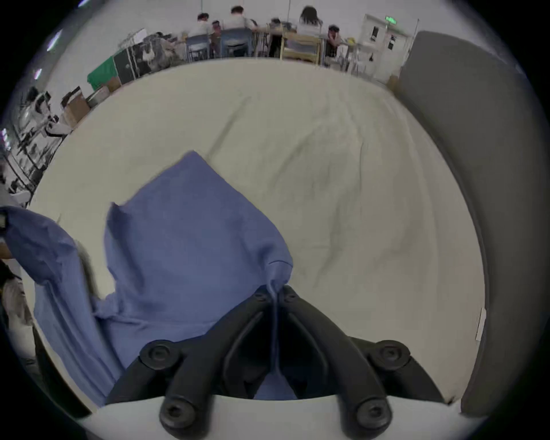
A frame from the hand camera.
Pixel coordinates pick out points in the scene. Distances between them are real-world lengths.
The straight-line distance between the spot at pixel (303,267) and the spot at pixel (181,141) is 26.4 centimeters.
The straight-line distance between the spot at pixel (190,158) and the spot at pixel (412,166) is 41.4 centimeters.
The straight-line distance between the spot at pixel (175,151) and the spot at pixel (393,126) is 52.5 centimeters.
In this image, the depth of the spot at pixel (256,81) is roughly 37.3 centimeters.
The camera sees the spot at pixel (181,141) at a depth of 22.3 centimeters.
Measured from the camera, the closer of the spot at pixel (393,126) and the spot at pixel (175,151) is the spot at pixel (175,151).
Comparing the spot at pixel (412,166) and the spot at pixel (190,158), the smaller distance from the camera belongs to the spot at pixel (190,158).
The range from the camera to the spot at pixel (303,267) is 15.3 centimeters.
